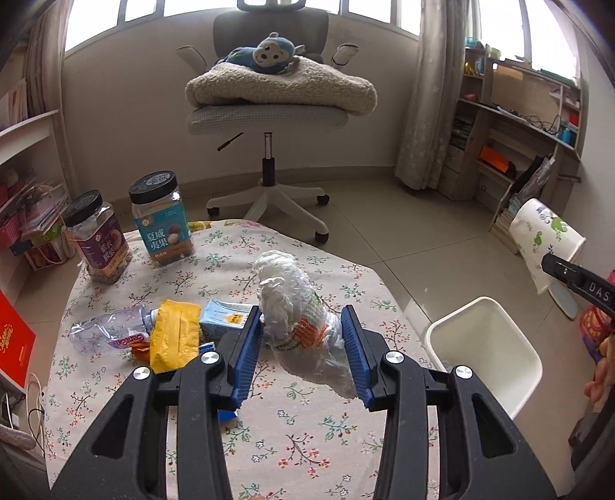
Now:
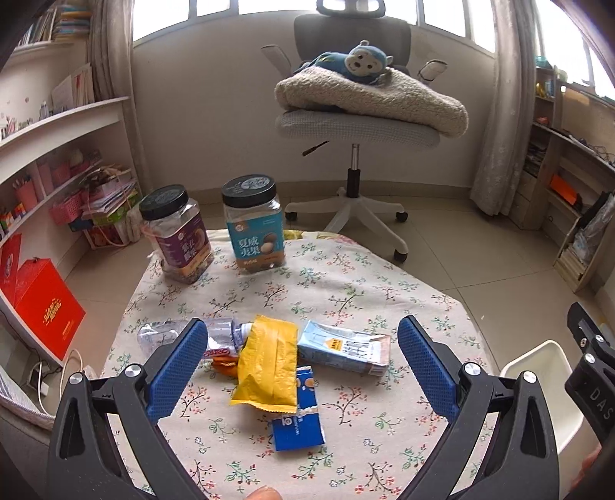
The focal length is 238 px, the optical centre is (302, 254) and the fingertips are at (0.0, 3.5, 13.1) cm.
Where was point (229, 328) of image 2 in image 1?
[140, 315]
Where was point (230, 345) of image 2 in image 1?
[143, 331]
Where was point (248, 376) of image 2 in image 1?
[156, 356]
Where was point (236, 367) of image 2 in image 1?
[149, 351]
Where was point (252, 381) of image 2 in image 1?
[160, 360]
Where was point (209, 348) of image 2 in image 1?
[126, 336]
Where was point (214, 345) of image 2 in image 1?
[131, 334]
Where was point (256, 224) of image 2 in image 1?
[160, 217]
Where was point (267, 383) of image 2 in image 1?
[172, 360]
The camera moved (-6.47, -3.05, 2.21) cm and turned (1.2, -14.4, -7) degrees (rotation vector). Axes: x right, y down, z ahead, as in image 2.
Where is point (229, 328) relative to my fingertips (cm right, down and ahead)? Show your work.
In image 1: (140, 315)
Lens distortion: too large to triangulate
Depth by eye ~ 29.8 cm
Right of the camera ~ -9.8 cm
Down from the camera ~ 9.9 cm
Offset = (right, down, depth) - fingertips = (-9.8, 9.9, 29.8) - (0.0, 3.5, 13.1) = (-9.8, 6.4, 16.7) cm
Would closing now pinch that exact spot? no
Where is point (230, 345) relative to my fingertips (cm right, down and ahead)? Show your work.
In image 1: (143, 331)
Lens distortion: too large to triangulate
Depth by eye ~ 28.2 cm
Right of the camera ~ -9.4 cm
Down from the camera ~ 11.8 cm
Offset = (right, down, depth) - fingertips = (-9.4, 11.8, 28.2) - (0.0, 3.5, 13.1) = (-9.4, 8.3, 15.1) cm
Would closing now pinch that exact spot? no
